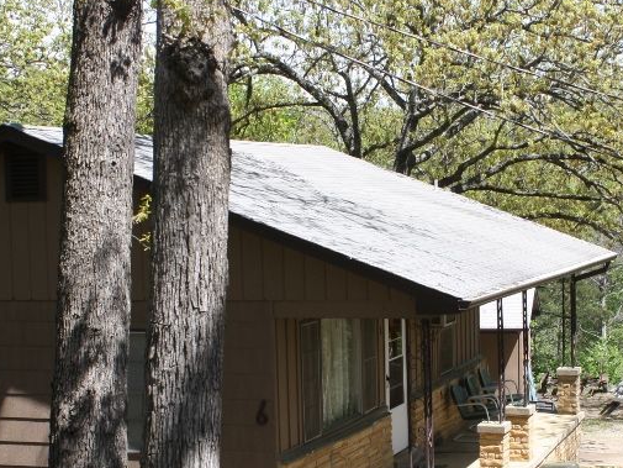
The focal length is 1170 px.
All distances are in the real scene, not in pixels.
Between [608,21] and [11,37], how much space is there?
1386cm

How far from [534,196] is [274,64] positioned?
607 cm

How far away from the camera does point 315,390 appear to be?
11746mm

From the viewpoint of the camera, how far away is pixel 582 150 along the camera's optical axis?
2117 cm

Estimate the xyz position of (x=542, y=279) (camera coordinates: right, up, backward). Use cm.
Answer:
(258, -51, -1295)

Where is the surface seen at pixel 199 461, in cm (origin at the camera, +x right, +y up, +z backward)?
(-56, -113, -578)

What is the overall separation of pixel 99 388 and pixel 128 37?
8.92 feet

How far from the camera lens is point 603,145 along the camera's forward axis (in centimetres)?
2057

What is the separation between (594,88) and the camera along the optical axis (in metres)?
20.7

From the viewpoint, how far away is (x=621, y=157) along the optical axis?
19.8 m

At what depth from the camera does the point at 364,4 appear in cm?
2193

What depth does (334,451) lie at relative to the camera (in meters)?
12.0

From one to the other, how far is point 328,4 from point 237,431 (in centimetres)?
1384

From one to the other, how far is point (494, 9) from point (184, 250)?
17046 millimetres

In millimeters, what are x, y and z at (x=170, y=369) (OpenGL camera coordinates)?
(-703, -680, -5838)

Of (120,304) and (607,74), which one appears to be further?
(607,74)

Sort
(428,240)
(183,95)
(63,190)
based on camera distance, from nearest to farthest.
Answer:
1. (183,95)
2. (63,190)
3. (428,240)

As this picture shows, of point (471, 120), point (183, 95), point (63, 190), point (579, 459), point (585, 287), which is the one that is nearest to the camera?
point (183, 95)

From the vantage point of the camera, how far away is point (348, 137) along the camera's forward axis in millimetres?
25796

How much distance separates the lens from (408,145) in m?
23.4

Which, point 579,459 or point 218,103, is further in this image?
point 579,459

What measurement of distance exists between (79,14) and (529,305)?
1296cm

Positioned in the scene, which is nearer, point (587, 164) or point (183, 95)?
point (183, 95)
